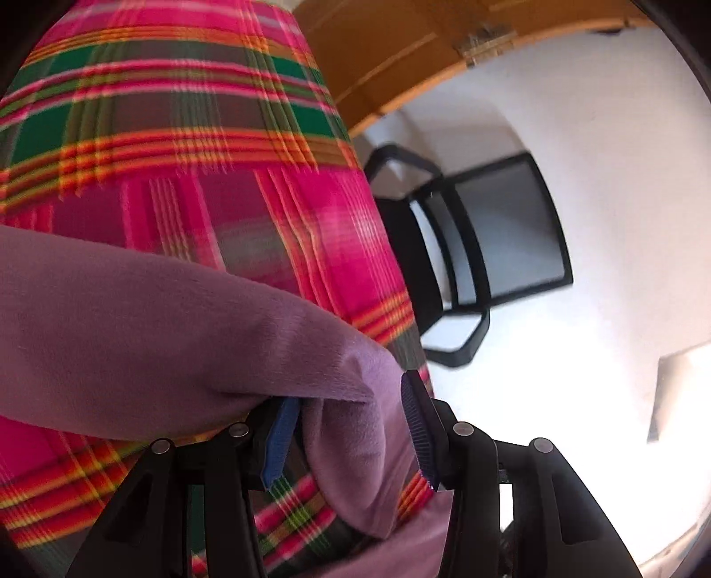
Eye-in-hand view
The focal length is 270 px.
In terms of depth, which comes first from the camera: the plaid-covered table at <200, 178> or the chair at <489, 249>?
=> The plaid-covered table
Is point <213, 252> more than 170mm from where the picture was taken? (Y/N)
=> N
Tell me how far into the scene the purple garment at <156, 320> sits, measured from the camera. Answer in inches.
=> Roughly 3.3in
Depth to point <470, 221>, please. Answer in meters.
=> Roughly 0.765m
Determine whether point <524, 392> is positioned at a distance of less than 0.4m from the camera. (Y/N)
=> N
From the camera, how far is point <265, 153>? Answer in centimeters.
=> Roughly 14.6cm
